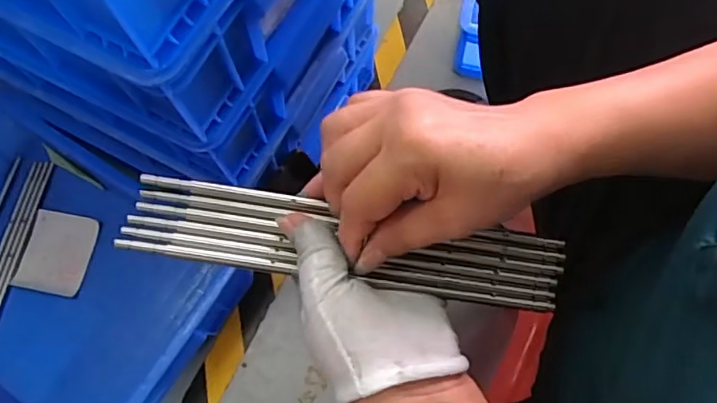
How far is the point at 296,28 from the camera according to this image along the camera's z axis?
19.28 inches

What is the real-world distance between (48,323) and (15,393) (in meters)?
0.085

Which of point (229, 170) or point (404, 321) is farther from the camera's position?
point (229, 170)

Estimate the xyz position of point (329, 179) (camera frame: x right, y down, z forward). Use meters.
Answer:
(-0.015, -0.012, 0.292)

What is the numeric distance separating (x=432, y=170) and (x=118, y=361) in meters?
0.565

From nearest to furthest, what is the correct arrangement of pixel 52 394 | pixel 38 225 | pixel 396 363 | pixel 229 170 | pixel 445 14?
1. pixel 396 363
2. pixel 229 170
3. pixel 52 394
4. pixel 38 225
5. pixel 445 14

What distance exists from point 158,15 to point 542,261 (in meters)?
0.270

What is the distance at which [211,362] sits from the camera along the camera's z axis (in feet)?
2.266

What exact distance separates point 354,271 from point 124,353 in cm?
48.9

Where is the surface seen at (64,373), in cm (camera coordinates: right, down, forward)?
(-35.3, 20.7, 66.3)

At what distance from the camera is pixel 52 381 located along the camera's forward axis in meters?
0.658

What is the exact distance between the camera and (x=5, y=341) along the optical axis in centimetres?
68.2

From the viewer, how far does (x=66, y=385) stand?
0.655 m

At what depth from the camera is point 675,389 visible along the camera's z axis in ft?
0.641

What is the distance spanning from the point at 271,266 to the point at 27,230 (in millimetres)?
565

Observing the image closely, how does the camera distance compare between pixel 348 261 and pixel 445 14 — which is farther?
pixel 445 14

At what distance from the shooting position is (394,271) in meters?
0.321

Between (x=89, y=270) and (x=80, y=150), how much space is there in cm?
15.9

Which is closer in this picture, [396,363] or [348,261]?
[396,363]

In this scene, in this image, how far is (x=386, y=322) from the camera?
28.0cm

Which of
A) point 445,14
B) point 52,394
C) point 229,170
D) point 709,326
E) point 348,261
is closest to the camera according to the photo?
point 709,326

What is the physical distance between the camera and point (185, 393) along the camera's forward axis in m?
0.667

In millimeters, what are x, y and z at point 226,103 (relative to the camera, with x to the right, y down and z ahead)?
(-105, -78, 439)
